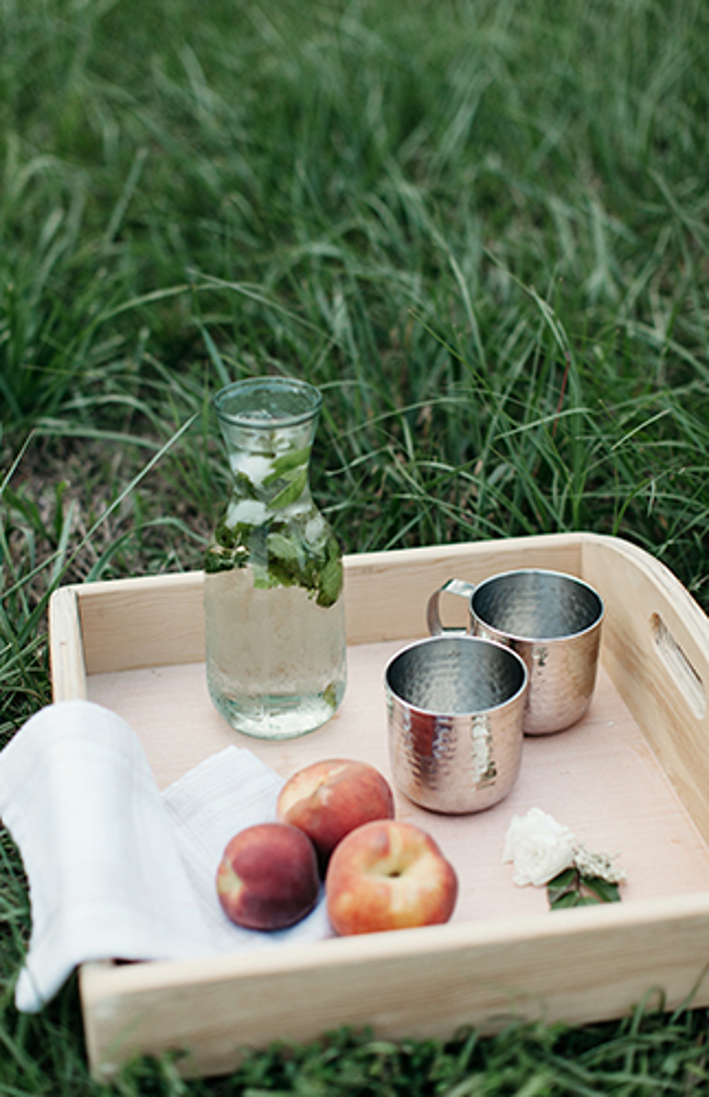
Tell me how wide the hammered metal mug at [455, 722] is. A rough figure will do. Answer in a sentence.
I'd say 3 inches.
Tell me how wide the glass carafe at [275, 571] is. A rough figure will do. Answer in a sentence.
I'd say 3 inches.
Tell me how wide the glass carafe neck at [268, 444] is. A rough figure will do. Answer in a sentence.
I'd say 2 inches.
How big is the mug rim at [466, 711] along its longest side? A rough figure will do. Tell me briefly.
Somewhere around 3 inches.
Which is bigger, the glass carafe at [275, 571] or the glass carafe neck at [268, 444]? Tell me briefly.
the glass carafe
distance from camera to the mug rim at [466, 711]? A rough figure will do. Tell me briefly.
Looks like 39 inches.
How far is the glass carafe at [275, 571] away from the glass carafe neck at [268, 444]? A rough figure will do. Answer in a sentence.
They're about 3 inches apart.
Can the hand, opened 4.5 inches, get around the peach at [389, 880]? Return a boolean.
true
